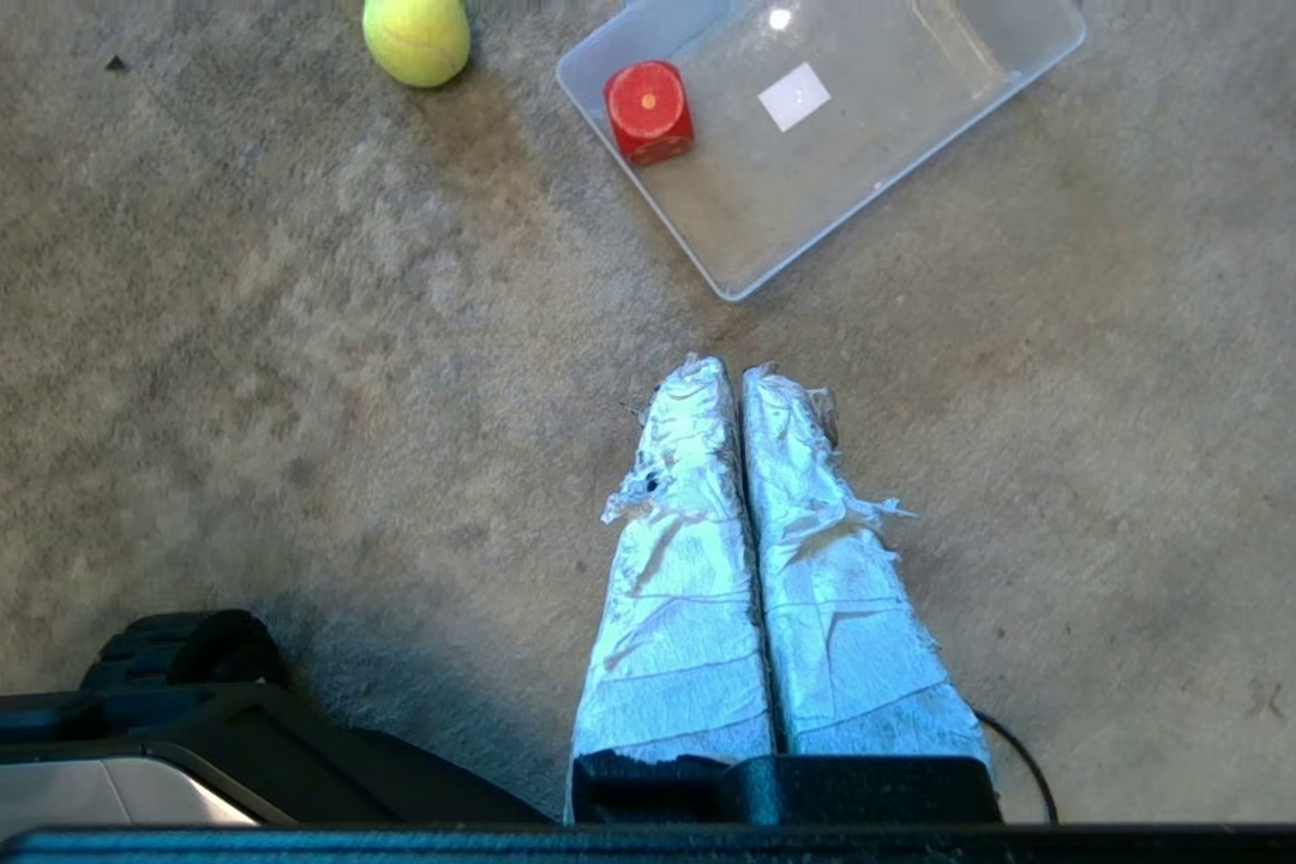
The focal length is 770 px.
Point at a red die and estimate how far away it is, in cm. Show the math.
Pixel: (649, 111)
Opposite edges: (636, 62), (661, 161)
Span in pixels = sqrt((661 - 636)^2 + (161 - 62)^2) = 102 px
Physical span: about 6.1 cm
Depth = focal length * physical span / span in pixels = 770 * 6.1 / 102 = 46.0 cm
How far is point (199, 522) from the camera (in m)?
0.558
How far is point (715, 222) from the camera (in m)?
0.534
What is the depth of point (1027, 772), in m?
0.554
